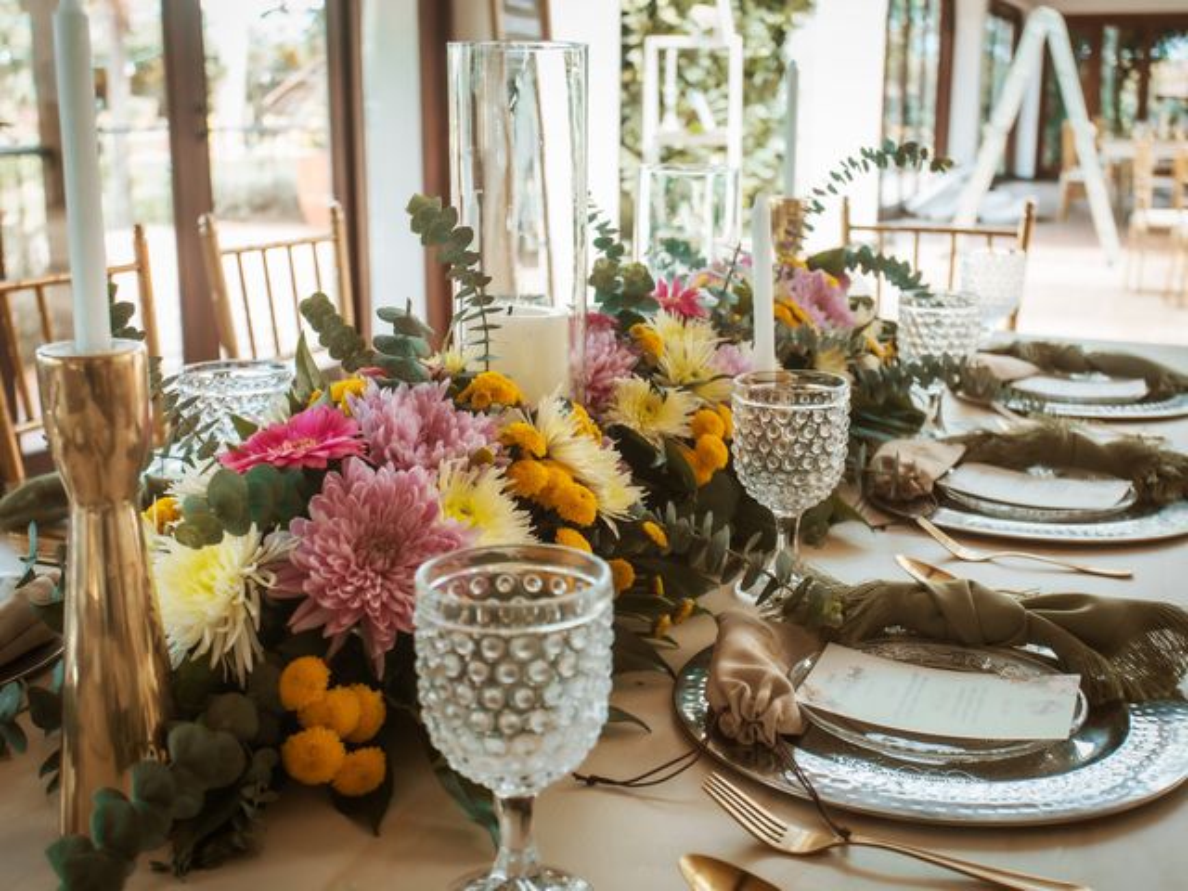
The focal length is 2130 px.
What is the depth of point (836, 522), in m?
1.81
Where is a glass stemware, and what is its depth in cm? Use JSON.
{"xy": [789, 448], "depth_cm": 153.6}
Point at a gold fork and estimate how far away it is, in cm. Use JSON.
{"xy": [1023, 555], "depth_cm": 171.1}
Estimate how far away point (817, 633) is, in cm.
147.0
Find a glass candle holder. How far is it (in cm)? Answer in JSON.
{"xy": [526, 201], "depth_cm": 159.3}
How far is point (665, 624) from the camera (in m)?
1.48
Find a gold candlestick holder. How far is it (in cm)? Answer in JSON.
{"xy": [104, 570], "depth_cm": 119.1}
